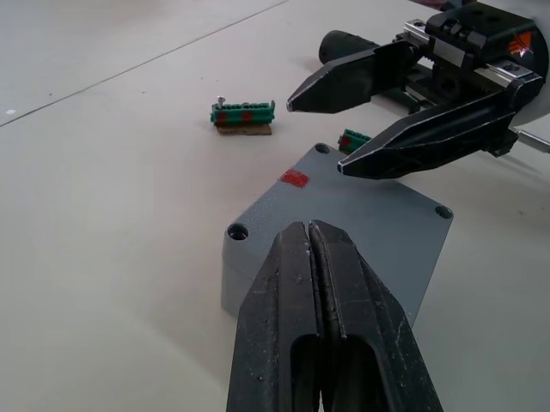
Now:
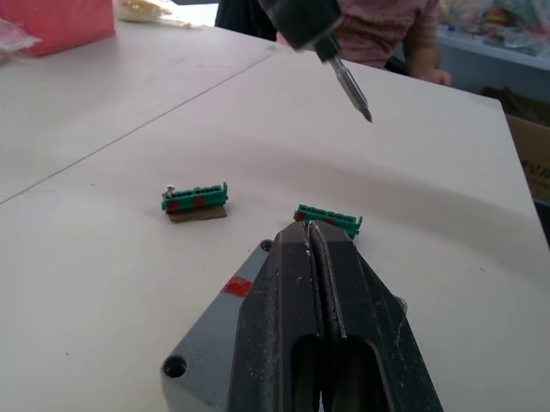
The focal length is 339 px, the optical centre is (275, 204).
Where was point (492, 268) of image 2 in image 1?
[536, 209]
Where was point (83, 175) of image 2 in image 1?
[135, 84]
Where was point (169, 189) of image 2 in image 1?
[220, 100]
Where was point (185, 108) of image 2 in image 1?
[231, 30]
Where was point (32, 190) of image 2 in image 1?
[87, 94]
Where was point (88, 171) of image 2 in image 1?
[139, 81]
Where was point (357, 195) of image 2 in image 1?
hidden
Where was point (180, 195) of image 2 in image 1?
[230, 107]
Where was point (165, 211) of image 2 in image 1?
[214, 122]
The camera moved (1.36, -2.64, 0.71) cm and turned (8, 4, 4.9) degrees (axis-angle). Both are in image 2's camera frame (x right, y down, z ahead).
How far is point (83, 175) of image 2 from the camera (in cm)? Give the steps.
In image 1: (135, 84)
Lens distortion: small
With the camera's turn undone = (135, 84) rotated by (-8, -4, -4.9) degrees = (104, 145)
Disparity in y = 145 - 175 = -30 px
Pixels from centre = 145 - 204 = -59 px
Depth = (focal length * move down - pixels from centre * move ahead) / disparity = (339 * (-2.64) - (-59) * 0.71) / (-30) = (-894.96 - (-41.89)) / (-30) = -853.07 / (-30) = 28.4 cm
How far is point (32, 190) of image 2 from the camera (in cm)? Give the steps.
In image 1: (87, 94)
Lens distortion: too large to triangulate
Depth by eye ≈ 25.9 cm
